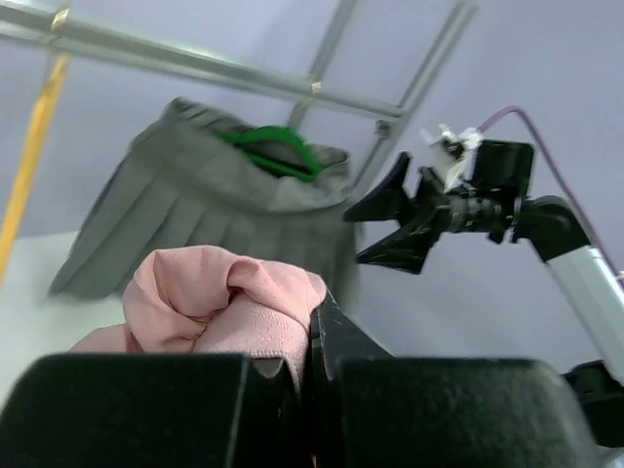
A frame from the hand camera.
- Looking at this photo, what's the depth of the pink garment located at (224, 302)? Use a full sentence.
- Measured from the camera, the pink garment located at (224, 302) is 11.8 centimeters away.
- Is the spot at pixel (394, 86) more distant from the camera than 36 centimeters?
- Yes
- The grey skirt located at (185, 205) — depth? Use a full sentence.
- From where the picture was taken, the grey skirt located at (185, 205) is about 61.5 centimeters away.
- Is the distance from the camera to the spot at pixel (186, 148) smaller than the distance from the camera to the spot at pixel (274, 221)?
- Yes
